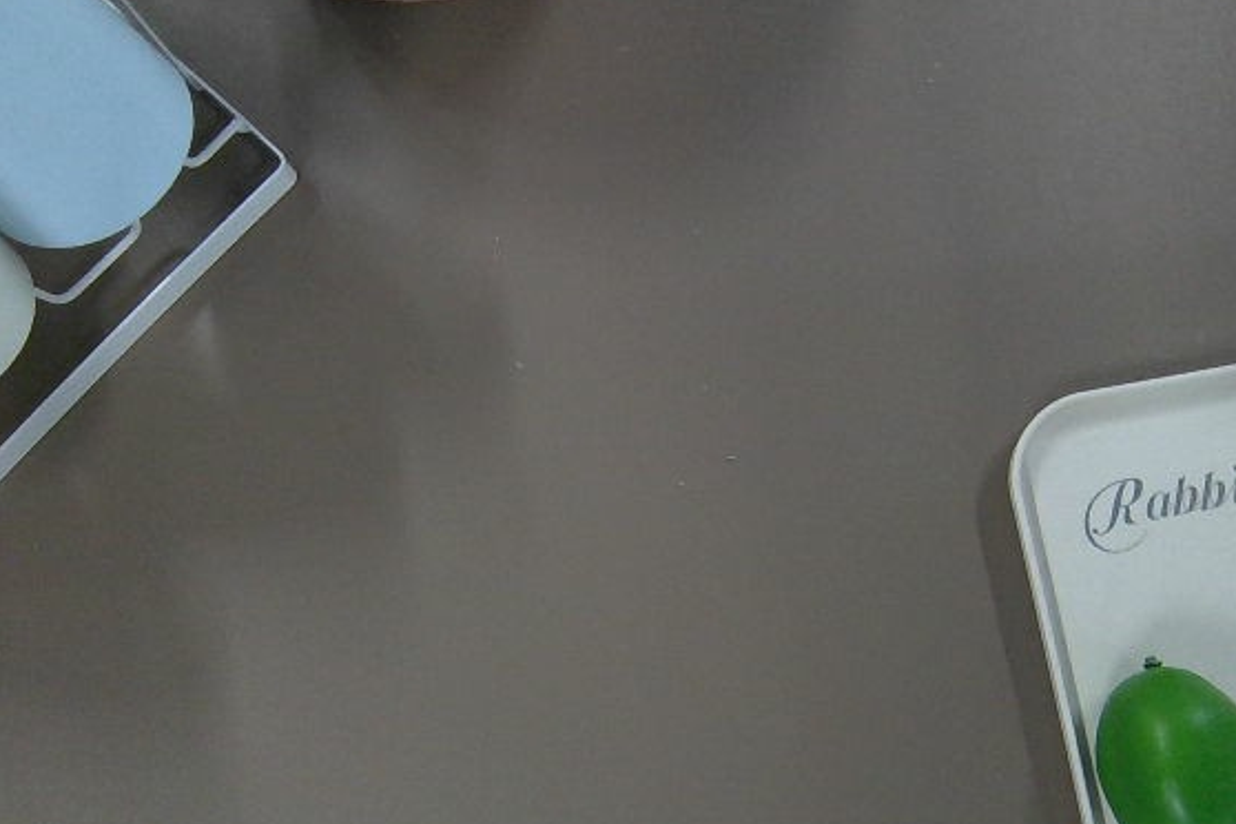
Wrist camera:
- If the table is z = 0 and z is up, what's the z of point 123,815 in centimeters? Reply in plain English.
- Relative to the table, the height of point 123,815 is 0.0 cm.
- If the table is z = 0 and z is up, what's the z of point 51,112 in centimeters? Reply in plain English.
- Point 51,112 is 11.2 cm above the table.
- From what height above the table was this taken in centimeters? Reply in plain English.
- The camera is 39.7 cm above the table.
